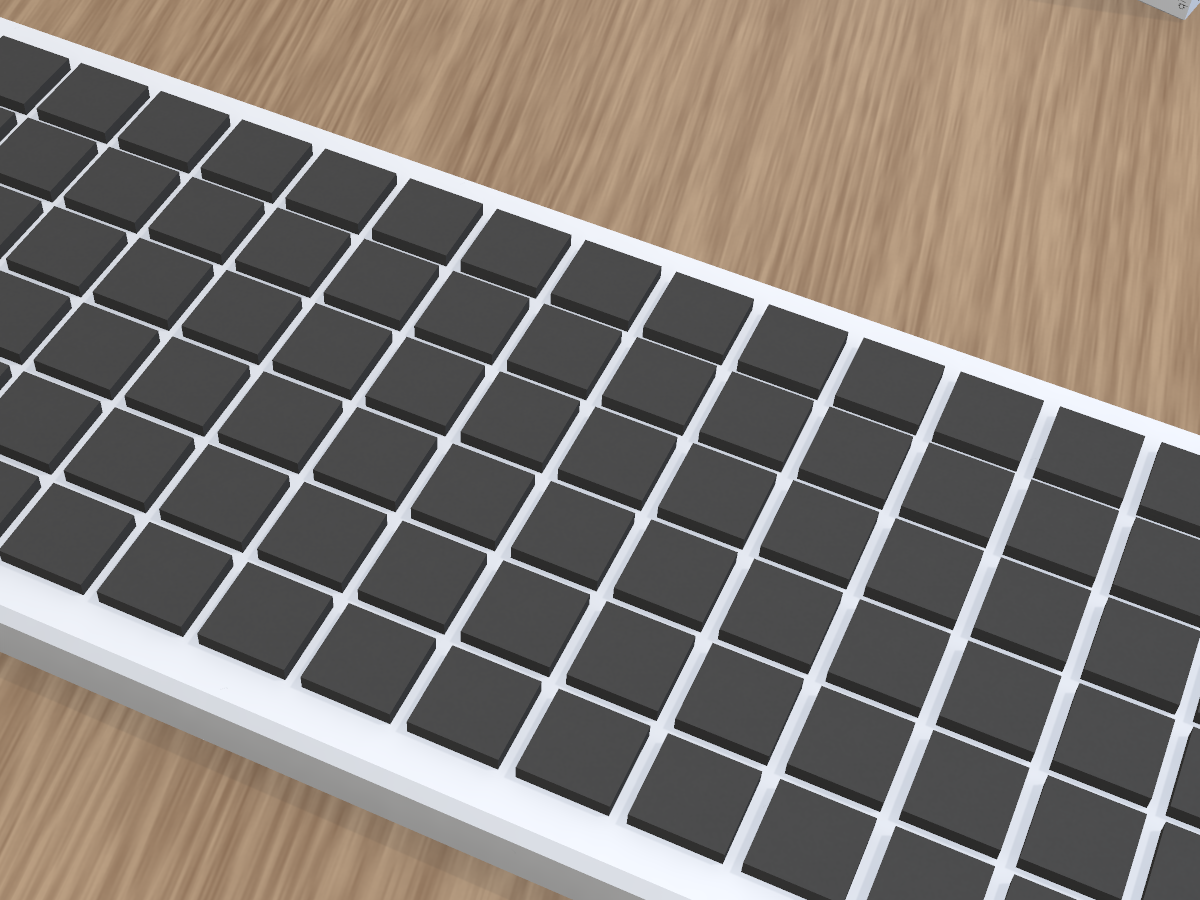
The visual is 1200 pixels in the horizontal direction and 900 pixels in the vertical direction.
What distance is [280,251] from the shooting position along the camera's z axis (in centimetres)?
37.4

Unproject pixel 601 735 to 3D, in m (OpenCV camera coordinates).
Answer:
(0.000, 0.045, 0.310)

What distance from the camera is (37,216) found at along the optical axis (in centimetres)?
38.0

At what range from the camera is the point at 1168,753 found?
0.317 metres

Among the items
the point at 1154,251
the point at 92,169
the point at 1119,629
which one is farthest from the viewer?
the point at 1154,251

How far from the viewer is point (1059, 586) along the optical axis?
33.4 cm

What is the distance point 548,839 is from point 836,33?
0.737 ft

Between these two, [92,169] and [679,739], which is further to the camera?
[92,169]

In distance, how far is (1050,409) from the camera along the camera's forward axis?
36.3 centimetres

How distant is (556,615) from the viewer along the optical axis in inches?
12.77

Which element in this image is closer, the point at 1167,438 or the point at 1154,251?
the point at 1167,438

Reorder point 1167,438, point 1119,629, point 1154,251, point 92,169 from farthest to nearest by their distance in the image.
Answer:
point 1154,251 → point 92,169 → point 1167,438 → point 1119,629

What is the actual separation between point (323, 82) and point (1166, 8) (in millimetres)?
197

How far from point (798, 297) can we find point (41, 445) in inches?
5.61

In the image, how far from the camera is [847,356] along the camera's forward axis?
36.9cm

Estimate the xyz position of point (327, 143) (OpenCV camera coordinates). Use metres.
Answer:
(-0.055, -0.062, 0.399)

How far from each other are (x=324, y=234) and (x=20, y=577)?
9.1 cm

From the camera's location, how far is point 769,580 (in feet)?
1.087

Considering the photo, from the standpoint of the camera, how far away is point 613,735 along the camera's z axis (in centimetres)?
31.0

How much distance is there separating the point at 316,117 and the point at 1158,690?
0.704 feet

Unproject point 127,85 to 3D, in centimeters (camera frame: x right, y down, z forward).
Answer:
(-9.6, -7.4, 40.2)

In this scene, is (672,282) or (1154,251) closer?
(672,282)

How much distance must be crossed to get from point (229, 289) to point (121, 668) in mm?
82
